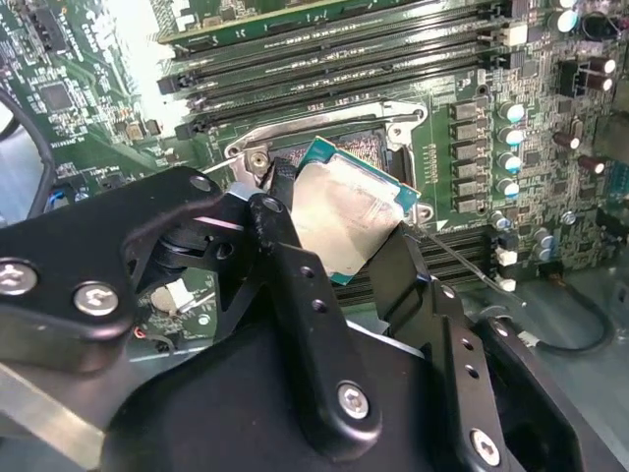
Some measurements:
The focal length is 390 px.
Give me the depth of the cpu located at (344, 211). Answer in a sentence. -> The camera is separated from the cpu located at (344, 211) by 14.2cm.
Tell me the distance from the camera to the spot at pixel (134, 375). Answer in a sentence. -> The spot at pixel (134, 375) has a depth from the camera of 6.2cm.
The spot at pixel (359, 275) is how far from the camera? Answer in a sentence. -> In camera coordinates, the spot at pixel (359, 275) has a depth of 23.6cm.
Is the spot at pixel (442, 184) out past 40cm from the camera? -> No.
